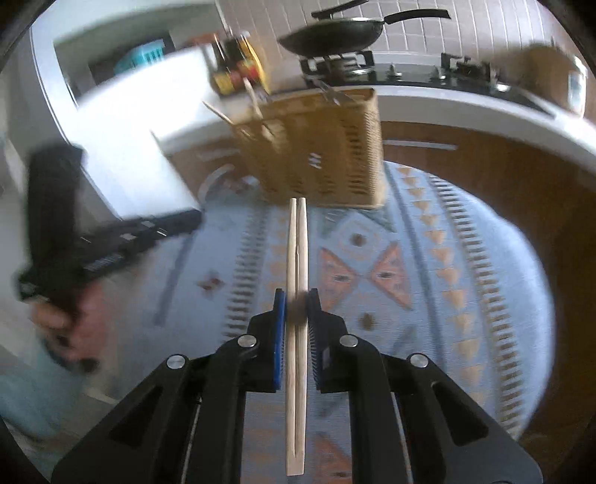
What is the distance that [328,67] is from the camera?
1.653ft

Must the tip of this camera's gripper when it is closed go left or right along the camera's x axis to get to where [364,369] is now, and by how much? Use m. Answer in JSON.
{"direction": "right", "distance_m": 0.021}

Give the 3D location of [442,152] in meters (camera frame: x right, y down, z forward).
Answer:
(0.281, -0.175, 0.352)

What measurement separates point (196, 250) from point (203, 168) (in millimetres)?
372

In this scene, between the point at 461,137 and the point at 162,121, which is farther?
the point at 162,121

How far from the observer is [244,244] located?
1.077 ft

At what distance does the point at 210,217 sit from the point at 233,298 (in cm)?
18.9

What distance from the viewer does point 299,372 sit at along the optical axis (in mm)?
108

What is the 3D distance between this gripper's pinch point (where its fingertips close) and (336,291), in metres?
0.122

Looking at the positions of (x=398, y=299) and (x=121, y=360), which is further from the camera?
(x=121, y=360)

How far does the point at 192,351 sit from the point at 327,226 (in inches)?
9.43

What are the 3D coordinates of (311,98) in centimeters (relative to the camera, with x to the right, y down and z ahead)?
(2.0, -19.8, 27.0)

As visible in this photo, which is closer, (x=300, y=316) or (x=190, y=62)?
(x=300, y=316)

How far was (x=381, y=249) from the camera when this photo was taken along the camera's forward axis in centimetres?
25.8

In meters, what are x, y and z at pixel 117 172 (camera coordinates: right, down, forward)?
(-0.490, -0.191, 0.459)

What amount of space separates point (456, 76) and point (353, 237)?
22.59 inches

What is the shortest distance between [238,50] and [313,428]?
42.46 inches

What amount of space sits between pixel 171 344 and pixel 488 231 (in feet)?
1.461

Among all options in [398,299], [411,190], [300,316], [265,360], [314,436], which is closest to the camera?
[265,360]

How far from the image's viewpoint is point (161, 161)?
0.593 m

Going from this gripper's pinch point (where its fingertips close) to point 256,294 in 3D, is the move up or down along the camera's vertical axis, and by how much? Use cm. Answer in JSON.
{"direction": "down", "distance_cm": 2.6}

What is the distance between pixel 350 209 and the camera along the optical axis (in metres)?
0.312

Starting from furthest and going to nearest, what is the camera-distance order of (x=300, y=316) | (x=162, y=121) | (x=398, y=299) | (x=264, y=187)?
(x=162, y=121) > (x=264, y=187) > (x=398, y=299) > (x=300, y=316)

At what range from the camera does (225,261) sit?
317 mm

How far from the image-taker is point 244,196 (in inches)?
16.03

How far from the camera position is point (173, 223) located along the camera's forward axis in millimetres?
164

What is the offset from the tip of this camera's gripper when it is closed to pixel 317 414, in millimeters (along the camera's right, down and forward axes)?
(18, 120, 36)
